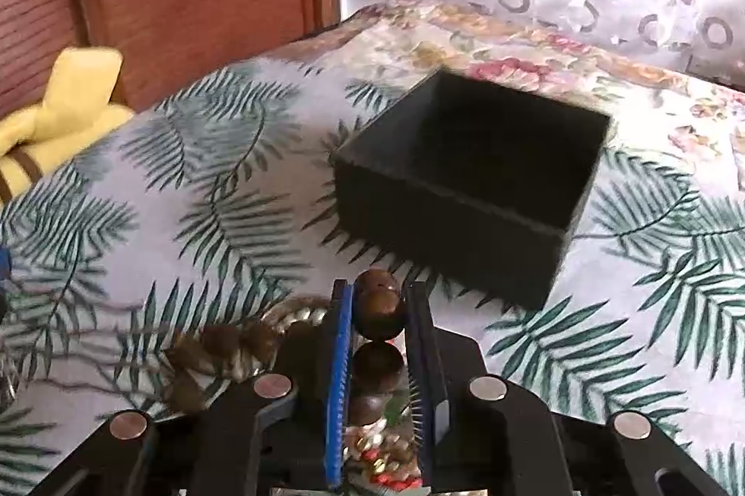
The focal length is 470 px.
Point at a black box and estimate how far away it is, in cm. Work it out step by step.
Pixel: (472, 178)
Edges: (358, 133), (579, 216)
Apparent size = √((579 - 358)² + (216 - 133)²) = 236 px
Real size ≈ 14.1 cm
Depth = focal length × real size / apparent size = 470 × 14.1 / 236 = 28.1 cm
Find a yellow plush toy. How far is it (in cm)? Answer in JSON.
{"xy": [41, 137], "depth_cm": 53.0}
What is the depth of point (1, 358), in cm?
19.3
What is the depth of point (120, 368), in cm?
19.9
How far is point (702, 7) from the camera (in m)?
1.50
